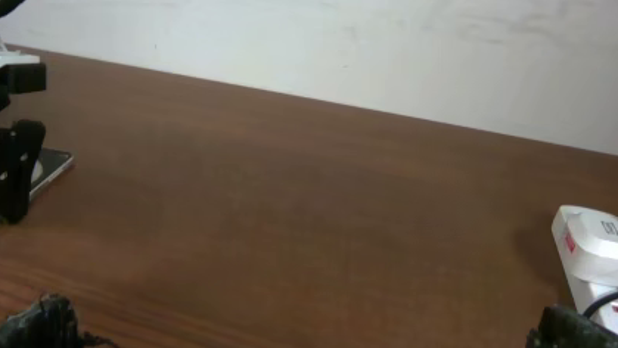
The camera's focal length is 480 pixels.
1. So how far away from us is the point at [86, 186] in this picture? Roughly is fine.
Somewhere near 42 cm.
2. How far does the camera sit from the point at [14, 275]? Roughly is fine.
Close to 32 cm.
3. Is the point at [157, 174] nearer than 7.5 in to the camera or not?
No.
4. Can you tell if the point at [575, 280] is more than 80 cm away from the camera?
No.
